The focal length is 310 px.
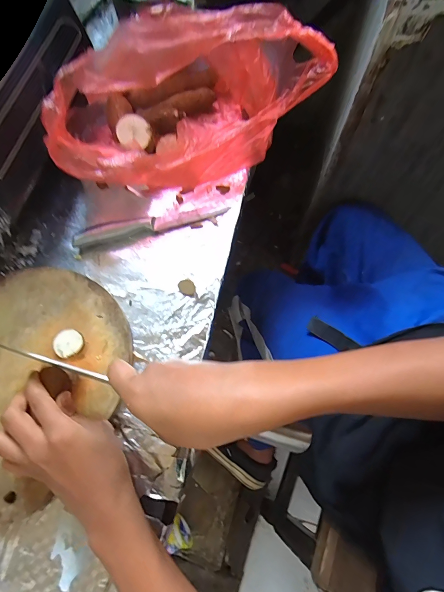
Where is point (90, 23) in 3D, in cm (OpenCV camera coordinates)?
(-26.3, -54.3, 61.0)

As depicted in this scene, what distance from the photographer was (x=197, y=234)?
1.440 feet

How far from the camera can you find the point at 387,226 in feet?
1.81

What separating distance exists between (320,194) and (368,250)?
0.22 m

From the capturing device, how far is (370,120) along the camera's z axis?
0.49 metres

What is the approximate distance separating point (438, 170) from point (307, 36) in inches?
12.73

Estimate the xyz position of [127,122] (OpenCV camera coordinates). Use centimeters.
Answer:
(-13.0, -23.7, 42.0)

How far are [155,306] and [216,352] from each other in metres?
0.58

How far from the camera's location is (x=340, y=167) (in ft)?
1.99

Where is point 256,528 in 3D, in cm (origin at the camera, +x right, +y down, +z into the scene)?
(8.8, 59.8, 80.0)

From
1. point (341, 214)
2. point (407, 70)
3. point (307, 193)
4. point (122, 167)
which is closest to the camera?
point (122, 167)

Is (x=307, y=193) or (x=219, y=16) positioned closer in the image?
(x=219, y=16)

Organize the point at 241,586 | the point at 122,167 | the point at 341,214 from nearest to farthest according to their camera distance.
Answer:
the point at 122,167 < the point at 341,214 < the point at 241,586

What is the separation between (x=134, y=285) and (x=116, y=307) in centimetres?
4.2

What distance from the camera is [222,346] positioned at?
3.165ft

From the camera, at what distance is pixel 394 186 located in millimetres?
602

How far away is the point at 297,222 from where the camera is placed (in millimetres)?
1094

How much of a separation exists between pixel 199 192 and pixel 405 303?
1.148ft

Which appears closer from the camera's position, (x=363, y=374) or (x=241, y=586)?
(x=363, y=374)

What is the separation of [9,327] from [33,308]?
1.26 inches

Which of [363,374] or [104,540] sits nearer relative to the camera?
[363,374]

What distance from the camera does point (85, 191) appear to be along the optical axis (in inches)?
18.08

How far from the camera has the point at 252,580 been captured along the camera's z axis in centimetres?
76.2
